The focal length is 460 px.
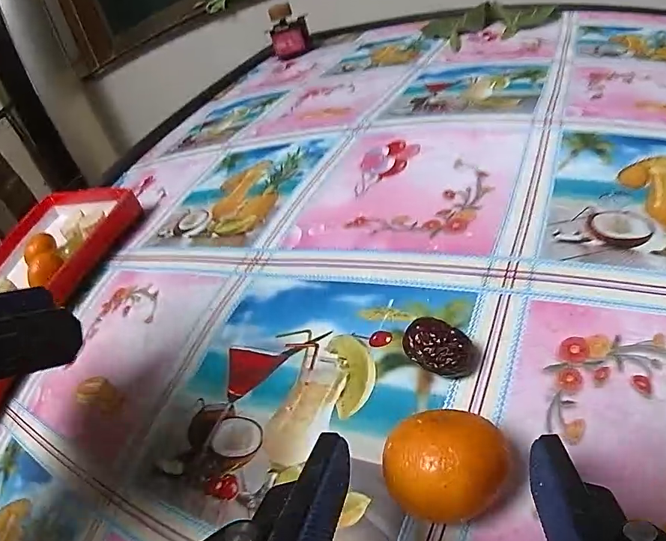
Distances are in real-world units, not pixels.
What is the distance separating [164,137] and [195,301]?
413 millimetres

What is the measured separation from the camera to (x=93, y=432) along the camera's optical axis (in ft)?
0.710

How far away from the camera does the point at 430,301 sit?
198 mm

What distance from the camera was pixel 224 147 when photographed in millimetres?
445

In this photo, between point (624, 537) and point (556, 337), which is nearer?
point (624, 537)

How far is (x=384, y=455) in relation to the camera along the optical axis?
129mm

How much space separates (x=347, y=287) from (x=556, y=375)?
10.8 centimetres

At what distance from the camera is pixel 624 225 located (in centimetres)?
19.1

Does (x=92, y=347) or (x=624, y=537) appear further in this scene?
(x=92, y=347)

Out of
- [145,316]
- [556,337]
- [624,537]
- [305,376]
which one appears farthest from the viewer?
[145,316]

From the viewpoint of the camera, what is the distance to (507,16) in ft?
1.556

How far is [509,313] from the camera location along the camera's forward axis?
0.177 m

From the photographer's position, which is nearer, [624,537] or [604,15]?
[624,537]

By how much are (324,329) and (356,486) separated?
78 mm

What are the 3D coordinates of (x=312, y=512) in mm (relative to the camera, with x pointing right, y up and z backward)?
(-6, -49, -86)

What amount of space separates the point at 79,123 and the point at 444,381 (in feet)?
7.194

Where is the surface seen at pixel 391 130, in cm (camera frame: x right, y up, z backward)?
(4.1, 10.6, -33.7)

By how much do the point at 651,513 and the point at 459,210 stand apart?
17.8 centimetres

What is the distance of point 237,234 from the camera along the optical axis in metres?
0.302

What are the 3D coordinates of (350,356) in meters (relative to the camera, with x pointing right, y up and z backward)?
(0.007, -0.036, -0.191)

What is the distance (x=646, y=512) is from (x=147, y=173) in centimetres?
53.1

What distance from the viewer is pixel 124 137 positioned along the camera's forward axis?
2.072 m

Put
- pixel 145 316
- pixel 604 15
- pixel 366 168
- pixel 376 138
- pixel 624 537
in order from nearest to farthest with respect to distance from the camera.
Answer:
pixel 624 537, pixel 145 316, pixel 366 168, pixel 376 138, pixel 604 15
